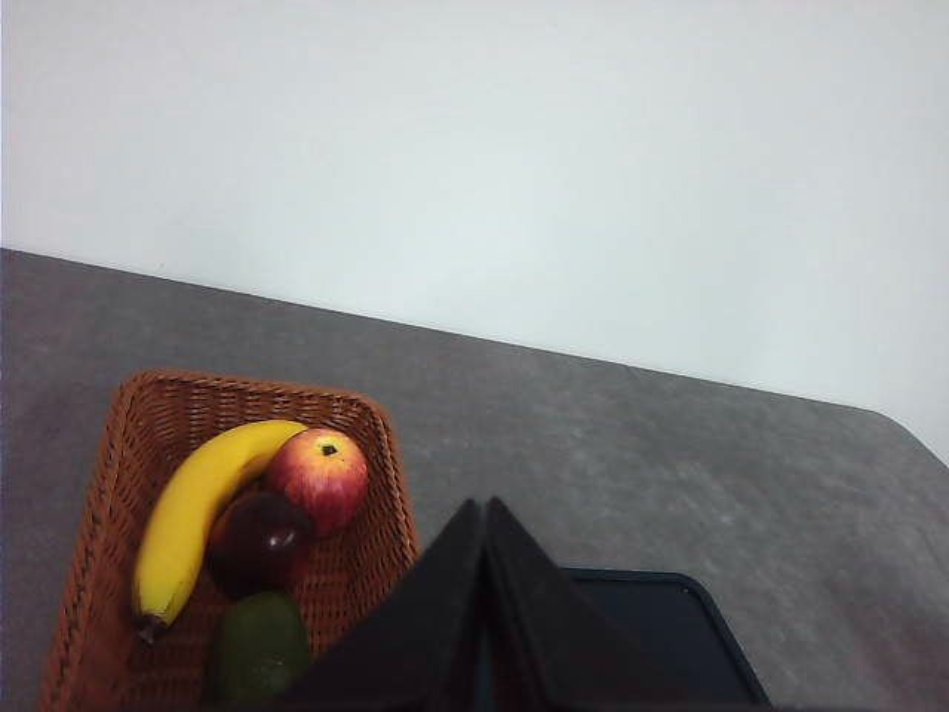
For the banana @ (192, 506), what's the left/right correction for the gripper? left 7.3 in
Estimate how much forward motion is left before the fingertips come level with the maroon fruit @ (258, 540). approximately 9.4 in
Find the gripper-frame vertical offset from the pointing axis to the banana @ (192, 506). down 6.5 in
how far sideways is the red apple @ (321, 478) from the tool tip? left 4.4 in
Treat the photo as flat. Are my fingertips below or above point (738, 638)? above
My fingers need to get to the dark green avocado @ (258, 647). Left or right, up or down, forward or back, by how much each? left 4.7 in / down 7.6 in / forward 6.7 in
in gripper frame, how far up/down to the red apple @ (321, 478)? down 6.5 in
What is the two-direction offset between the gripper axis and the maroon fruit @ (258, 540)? left 5.4 in / down 6.9 in
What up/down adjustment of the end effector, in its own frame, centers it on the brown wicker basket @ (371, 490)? down 7.9 in
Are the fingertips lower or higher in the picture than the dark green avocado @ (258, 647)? higher
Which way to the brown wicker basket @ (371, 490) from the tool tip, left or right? left
